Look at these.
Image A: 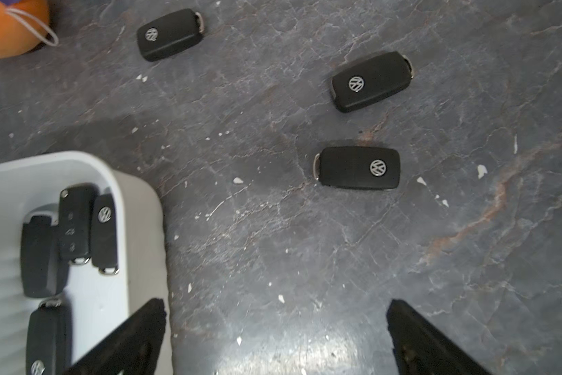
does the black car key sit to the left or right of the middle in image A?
Right.
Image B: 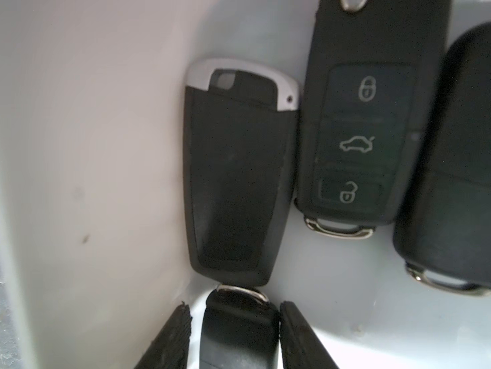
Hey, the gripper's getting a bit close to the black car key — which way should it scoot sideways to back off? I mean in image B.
Left.
